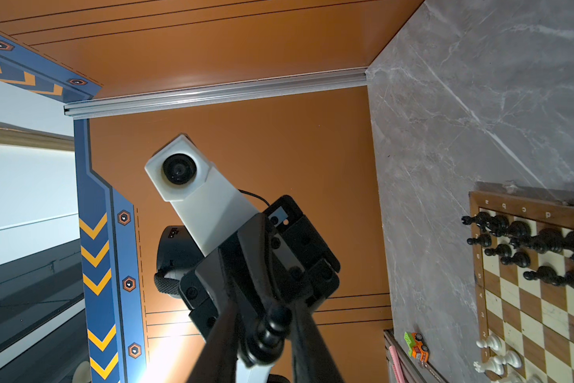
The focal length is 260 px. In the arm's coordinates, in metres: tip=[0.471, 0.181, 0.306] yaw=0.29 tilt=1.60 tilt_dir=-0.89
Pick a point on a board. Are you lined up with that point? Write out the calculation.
Board: at (563, 333)
Going straight down, the gripper lands at: (270, 315)
Offset right in the picture ≈ 0.212 m
Offset up in the picture ≈ -0.026 m
Picture right, in the arm's axes = (cos(yaw), sin(yaw)) = (cos(0.29), sin(0.29)) = (0.958, 0.286)
Picture up, in the arm's axes = (-sin(yaw), cos(yaw)) = (-0.286, 0.958)
Move = offset right × picture right + offset up × picture up = 0.212 × (0.958, 0.286) + (-0.026) × (-0.286, 0.958) = (0.211, 0.036) m
Target = tip + move = (0.471, 0.181) + (0.211, 0.036) = (0.682, 0.217) m
Distance to move = √(0.211² + 0.036²) = 0.214 m
Lined up (within 0.02 m)? 0.214 ≥ 0.02, so no
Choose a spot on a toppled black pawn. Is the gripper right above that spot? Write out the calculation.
Toppled black pawn: at (482, 236)
Going straight down, the gripper lands at: (270, 315)
Offset right in the picture ≈ 0.234 m
Offset up in the picture ≈ -0.132 m (as if seen from straight overhead; perspective puts the point's pixel above the landing spot)
Picture right, in the arm's axes = (cos(yaw), sin(yaw)) = (cos(0.29), sin(0.29)) = (0.958, 0.286)
Picture up, in the arm's axes = (-sin(yaw), cos(yaw)) = (-0.286, 0.958)
Move = offset right × picture right + offset up × picture up = 0.234 × (0.958, 0.286) + (-0.132) × (-0.286, 0.958) = (0.262, -0.060) m
Target = tip + move = (0.471, 0.181) + (0.262, -0.060) = (0.733, 0.121) m
Distance to move = √(0.262² + (-0.060)²) = 0.269 m
Lined up (within 0.02 m)? 0.269 ≥ 0.02, so no
